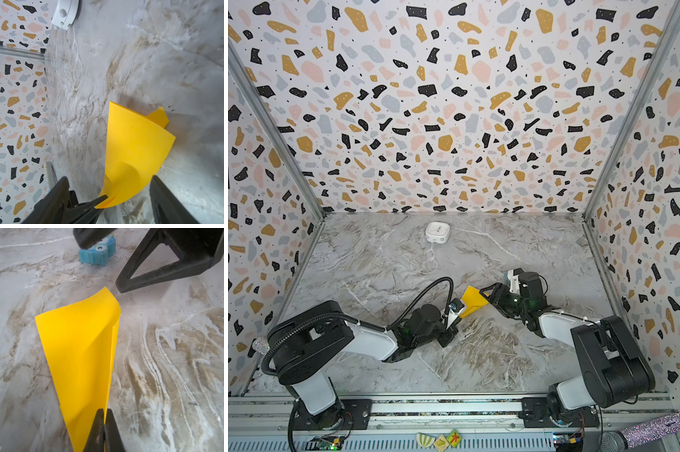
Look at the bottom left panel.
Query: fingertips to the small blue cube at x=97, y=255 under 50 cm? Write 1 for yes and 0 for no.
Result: 1
